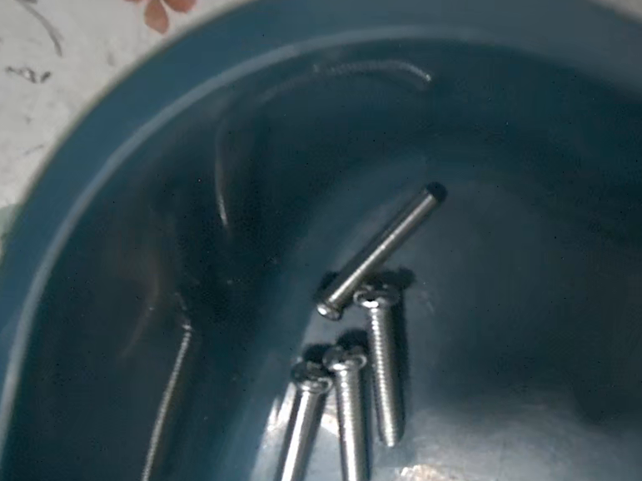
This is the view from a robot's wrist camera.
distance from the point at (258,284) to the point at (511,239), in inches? 2.1 in
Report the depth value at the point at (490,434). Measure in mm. 118 mm
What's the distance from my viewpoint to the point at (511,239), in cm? 11.2 cm
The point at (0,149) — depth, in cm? 14.7 cm
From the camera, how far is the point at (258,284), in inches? 4.8 in
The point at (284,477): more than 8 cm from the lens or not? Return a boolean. true
